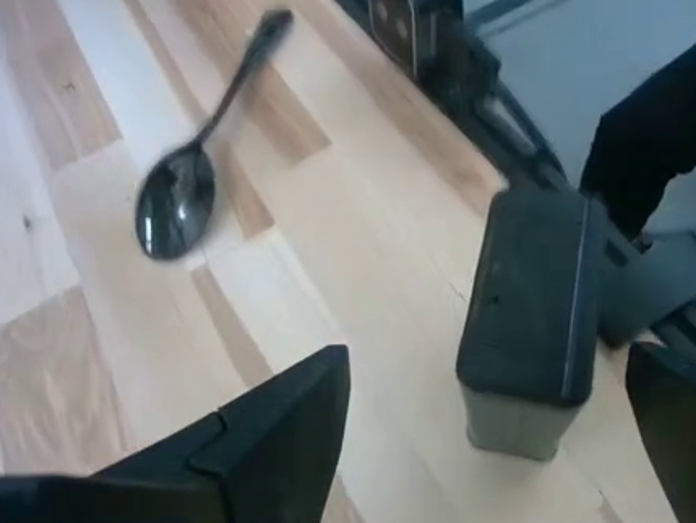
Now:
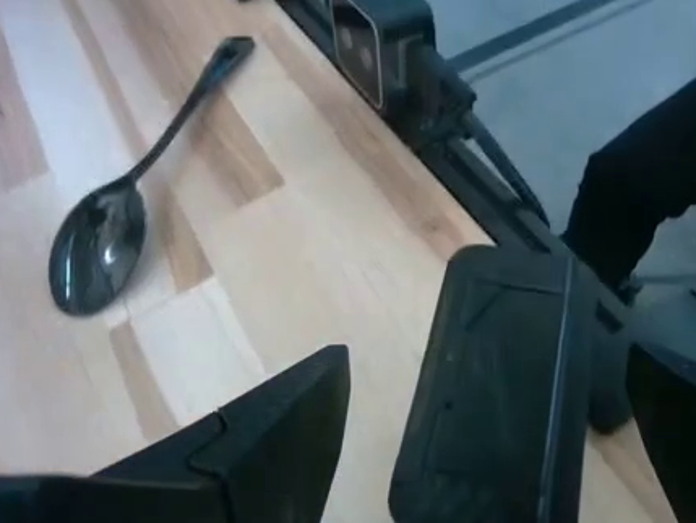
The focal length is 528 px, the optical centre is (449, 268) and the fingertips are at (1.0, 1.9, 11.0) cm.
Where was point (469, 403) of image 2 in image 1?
[511, 299]
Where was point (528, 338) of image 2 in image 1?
[554, 256]
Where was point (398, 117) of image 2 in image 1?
[428, 81]
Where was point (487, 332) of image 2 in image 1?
[522, 251]
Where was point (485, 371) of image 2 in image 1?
[522, 278]
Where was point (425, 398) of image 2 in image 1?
[479, 296]
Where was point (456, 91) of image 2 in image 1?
[483, 60]
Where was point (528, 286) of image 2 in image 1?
[553, 220]
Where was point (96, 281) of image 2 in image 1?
[176, 232]
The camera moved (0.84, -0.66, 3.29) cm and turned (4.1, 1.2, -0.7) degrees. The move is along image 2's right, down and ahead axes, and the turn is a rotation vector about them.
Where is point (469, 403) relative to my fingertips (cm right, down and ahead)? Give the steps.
Same point in image 1: (511, 299)
Lens distortion: small
With the camera's turn undone = (511, 299) rotated by (-4.1, -1.2, 0.7) degrees = (500, 338)
Disparity in y = 338 − 403 = -65 px
Pixels from centre = 338 − 268 = 70 px
Depth = (focal length × move down − pixels from centre × move ahead) ÷ disparity = (528 × (-0.66) − 70 × 3.29) ÷ (-65) = (-348.48 − 230.3) ÷ (-65) = -578.78 ÷ (-65) = 8.9 cm
Right of the camera = (x − centre x) × depth ÷ focal length = (469 − 449) × 8.9 ÷ 528 = 0.3 cm
Down from the camera = (y − centre y) × depth ÷ focal length = (403 − 268) × 8.9 ÷ 528 = 2.3 cm
Offset = (right, down, depth) − fingertips = (0.3, 2.3, 8.9) − (1.0, 1.9, 11.0) = (-0.7, 0.4, -2.1) cm
If I closed now, would that point be between the fingertips? yes
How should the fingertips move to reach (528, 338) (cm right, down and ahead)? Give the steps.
Same point in image 1: (554, 256)
Lens distortion: small
With the camera's turn undone = (554, 256) rotated by (-4.1, -1.2, 0.7) degrees = (543, 295)
Disparity in y = 295 − 338 = -43 px
Pixels from centre = 295 − 268 = 27 px
Depth = (focal length × move down − pixels from centre × move ahead) ÷ disparity = (528 × (-0.66) − 27 × 3.29) ÷ (-43) = (-348.48 − 88.83) ÷ (-43) = -437.31 ÷ (-43) = 10.2 cm
Right of the camera = (x − centre x) × depth ÷ focal length = (528 − 449) × 10.2 ÷ 528 = 1.5 cm
Down from the camera = (y − centre y) × depth ÷ focal length = (338 − 268) × 10.2 ÷ 528 = 1.4 cm
Offset = (right, down, depth) − fingertips = (1.5, 1.4, 10.2) − (1.0, 1.9, 11.0) = (0.5, -0.5, -0.8) cm
If I closed now, would that point be between the fingertips? yes
